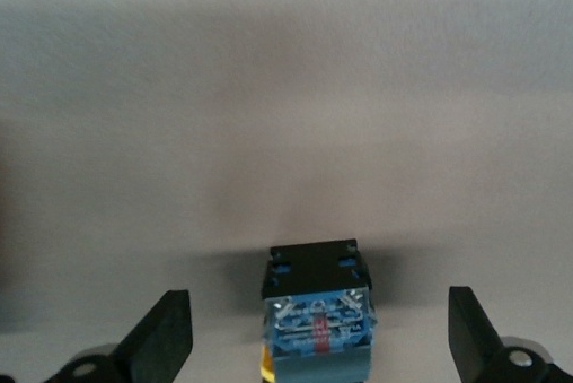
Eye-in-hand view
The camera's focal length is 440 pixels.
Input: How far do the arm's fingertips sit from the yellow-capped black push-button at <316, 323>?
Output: roughly 0.025 m
